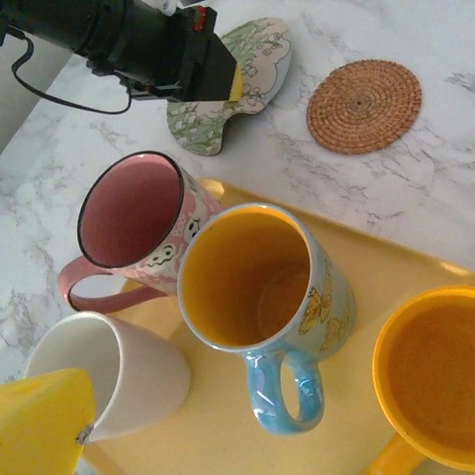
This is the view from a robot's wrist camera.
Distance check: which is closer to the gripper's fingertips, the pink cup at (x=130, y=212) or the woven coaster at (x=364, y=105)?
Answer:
pink cup
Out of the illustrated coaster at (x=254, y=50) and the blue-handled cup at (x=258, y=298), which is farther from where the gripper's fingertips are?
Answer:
illustrated coaster
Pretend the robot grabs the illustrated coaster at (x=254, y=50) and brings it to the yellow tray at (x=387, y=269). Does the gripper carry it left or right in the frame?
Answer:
right
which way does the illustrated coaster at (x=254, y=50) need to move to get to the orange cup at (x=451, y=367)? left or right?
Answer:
right
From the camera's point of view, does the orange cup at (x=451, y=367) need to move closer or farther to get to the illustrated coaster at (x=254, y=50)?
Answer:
farther
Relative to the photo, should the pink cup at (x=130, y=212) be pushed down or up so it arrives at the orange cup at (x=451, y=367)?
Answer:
down
